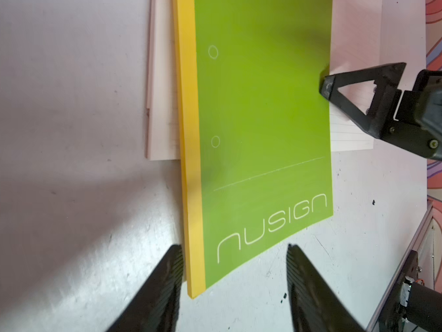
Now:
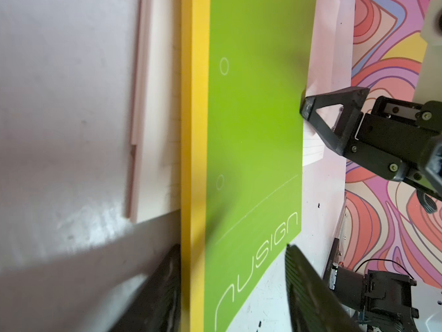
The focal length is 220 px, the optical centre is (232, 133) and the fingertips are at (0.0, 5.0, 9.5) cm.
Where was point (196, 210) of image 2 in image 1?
[190, 158]
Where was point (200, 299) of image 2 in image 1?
[198, 229]
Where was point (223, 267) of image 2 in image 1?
[225, 214]
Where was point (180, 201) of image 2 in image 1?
[180, 151]
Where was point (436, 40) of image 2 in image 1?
out of view
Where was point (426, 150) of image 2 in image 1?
[422, 100]
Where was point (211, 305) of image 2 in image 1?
[211, 240]
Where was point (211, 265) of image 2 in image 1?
[210, 207]
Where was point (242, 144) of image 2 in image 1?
[242, 117]
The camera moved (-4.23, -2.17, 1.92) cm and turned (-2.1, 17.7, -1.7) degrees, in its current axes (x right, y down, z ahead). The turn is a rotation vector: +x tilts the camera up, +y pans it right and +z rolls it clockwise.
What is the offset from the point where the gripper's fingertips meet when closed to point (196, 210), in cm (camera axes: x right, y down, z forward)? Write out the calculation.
Match in image 1: (190, 158)
Lens distortion: small
Corrected for the turn = (190, 158) rotated by (2.1, -17.7, 1.7) degrees = (112, 150)
Disparity in x = 112 - 196 = -84 px
Pixels from centre = 112 - 232 = -120 px
Depth = (focal length * move right - pixels from centre * move ahead) / disparity = (220 * (-4.23) - (-120) * 1.92) / (-84) = (-930.6 - (-230.4)) / (-84) = -700.2 / (-84) = 8.3 cm
Right of the camera: about -1.4 cm
Down from the camera: about 2.7 cm
Offset = (right, down, depth) - fingertips = (-1.4, 2.7, 8.3) - (0.0, 5.0, 9.5) = (-1.4, -2.3, -1.2) cm
Would closing now pinch that exact spot? no
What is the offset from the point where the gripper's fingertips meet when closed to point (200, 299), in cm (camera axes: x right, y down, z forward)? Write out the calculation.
Match in image 1: (198, 229)
Lens distortion: small
Corrected for the turn = (198, 229) rotated by (2.1, -17.7, 1.7) degrees = (120, 227)
Disparity in x = 120 - 200 = -80 px
Pixels from centre = 120 - 232 = -112 px
Depth = (focal length * move right - pixels from centre * move ahead) / disparity = (220 * (-4.23) - (-112) * 1.92) / (-80) = (-930.6 - (-215.04)) / (-80) = -715.56 / (-80) = 8.9 cm
Right of the camera: about -1.3 cm
Down from the camera: about 6.3 cm
Offset = (right, down, depth) - fingertips = (-1.3, 6.3, 8.9) - (0.0, 5.0, 9.5) = (-1.3, 1.3, -0.6) cm
Would closing now pinch that exact spot? yes
